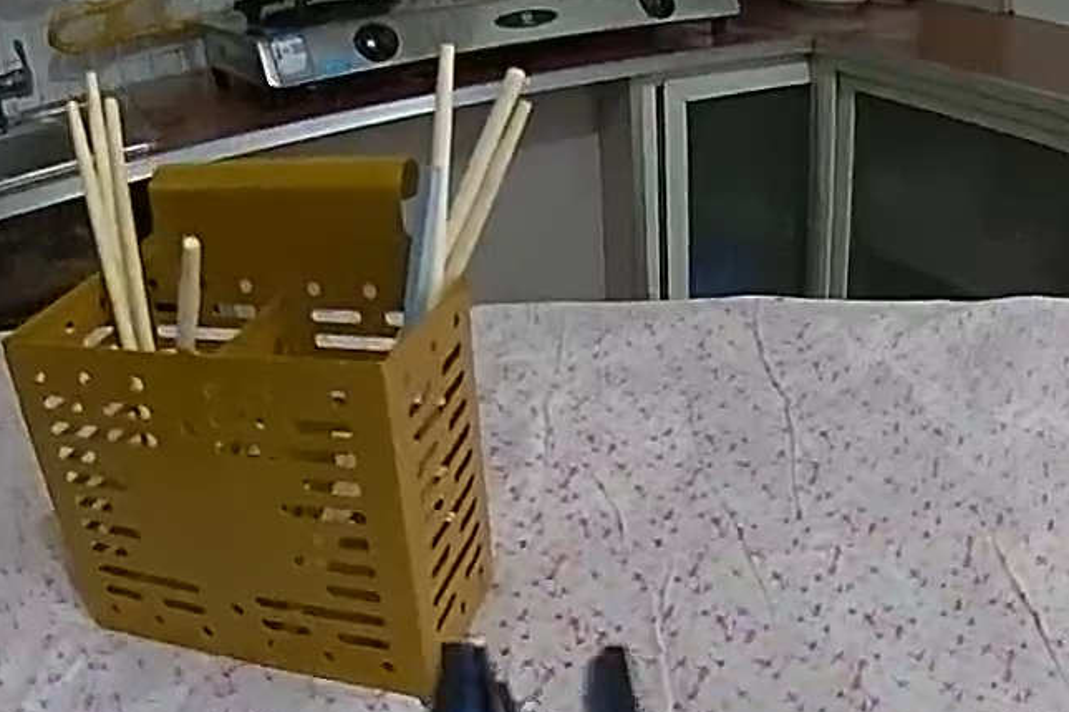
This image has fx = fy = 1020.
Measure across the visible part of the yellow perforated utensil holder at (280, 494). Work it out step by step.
Real size: about 18.6 cm
Edge pixels: (220, 164), (268, 663)
Apparent size = sqrt((268 - 220)^2 + (663 - 164)^2) = 501 px
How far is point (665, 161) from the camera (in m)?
1.388
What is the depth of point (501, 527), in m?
0.430
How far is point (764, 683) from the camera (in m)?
0.339
